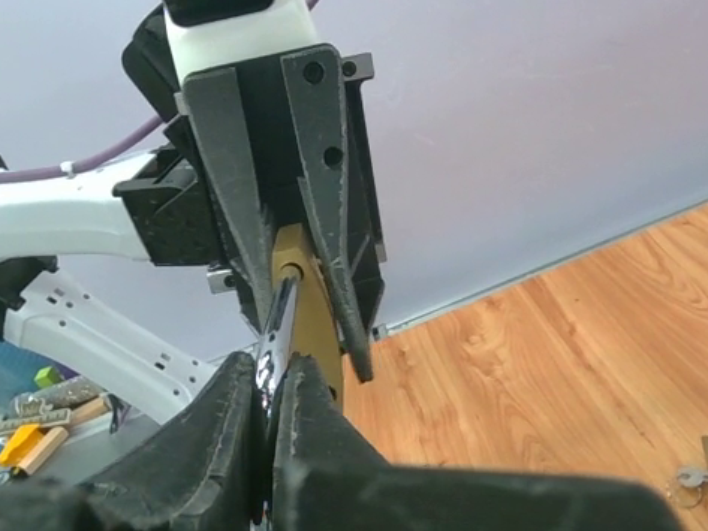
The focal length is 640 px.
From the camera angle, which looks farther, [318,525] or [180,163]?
[180,163]

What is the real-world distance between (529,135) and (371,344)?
31.0 centimetres

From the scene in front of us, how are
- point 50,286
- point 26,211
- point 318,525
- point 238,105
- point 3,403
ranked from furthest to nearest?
point 3,403, point 50,286, point 26,211, point 238,105, point 318,525

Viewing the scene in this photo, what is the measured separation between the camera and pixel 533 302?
2.417 ft

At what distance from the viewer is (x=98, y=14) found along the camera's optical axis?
65.2 cm

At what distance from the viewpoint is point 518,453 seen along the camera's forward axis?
1.884ft

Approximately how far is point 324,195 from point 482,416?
1.485ft

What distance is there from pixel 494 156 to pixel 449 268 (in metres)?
0.155

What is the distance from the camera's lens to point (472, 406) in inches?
25.29

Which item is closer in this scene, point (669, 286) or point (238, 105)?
point (238, 105)

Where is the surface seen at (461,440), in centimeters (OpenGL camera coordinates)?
(10.0, -16.5, -61.0)

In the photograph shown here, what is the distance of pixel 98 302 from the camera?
521 mm

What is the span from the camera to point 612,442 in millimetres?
551

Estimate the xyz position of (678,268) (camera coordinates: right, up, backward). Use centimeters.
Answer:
(33.2, -0.4, -69.5)

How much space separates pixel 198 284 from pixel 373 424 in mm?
306

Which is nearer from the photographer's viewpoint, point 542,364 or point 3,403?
point 542,364

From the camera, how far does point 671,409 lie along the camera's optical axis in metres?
0.558

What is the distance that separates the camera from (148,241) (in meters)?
0.384

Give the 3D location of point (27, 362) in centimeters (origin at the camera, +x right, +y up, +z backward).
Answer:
(-51.4, -15.3, -95.7)

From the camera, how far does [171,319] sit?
84.5cm

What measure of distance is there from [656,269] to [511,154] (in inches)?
8.22

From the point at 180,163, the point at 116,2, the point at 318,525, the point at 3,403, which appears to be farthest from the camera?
the point at 3,403

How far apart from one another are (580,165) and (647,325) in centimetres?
24.4
